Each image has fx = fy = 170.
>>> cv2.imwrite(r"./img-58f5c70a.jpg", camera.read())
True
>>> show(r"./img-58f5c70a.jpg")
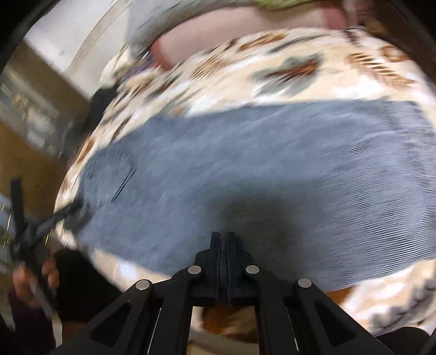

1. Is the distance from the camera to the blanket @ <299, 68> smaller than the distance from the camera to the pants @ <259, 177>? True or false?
False.
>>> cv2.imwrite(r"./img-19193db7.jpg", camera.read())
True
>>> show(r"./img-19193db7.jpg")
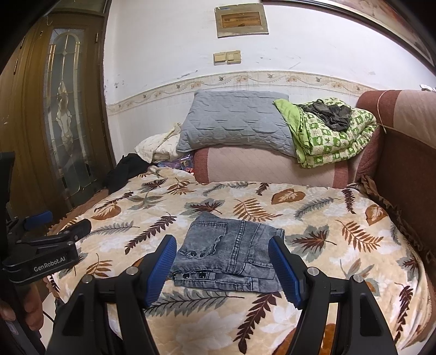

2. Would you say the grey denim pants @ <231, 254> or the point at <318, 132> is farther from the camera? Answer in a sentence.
The point at <318, 132> is the farther one.
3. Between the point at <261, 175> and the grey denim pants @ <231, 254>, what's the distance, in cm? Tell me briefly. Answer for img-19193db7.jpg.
Roughly 50.1 centimeters.
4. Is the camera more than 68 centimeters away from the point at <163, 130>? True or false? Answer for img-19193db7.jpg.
True.
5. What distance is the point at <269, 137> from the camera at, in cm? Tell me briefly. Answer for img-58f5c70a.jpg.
15.2 centimeters from the camera.
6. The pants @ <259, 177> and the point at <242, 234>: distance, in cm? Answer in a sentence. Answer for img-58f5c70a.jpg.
I'd say 4.9 centimeters.
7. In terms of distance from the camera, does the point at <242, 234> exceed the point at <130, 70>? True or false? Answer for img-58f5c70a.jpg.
False.
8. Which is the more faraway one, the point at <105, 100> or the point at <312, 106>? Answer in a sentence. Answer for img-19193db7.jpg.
The farther one is the point at <105, 100>.
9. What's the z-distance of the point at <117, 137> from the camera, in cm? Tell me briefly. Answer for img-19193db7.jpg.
122.7 centimeters or so.
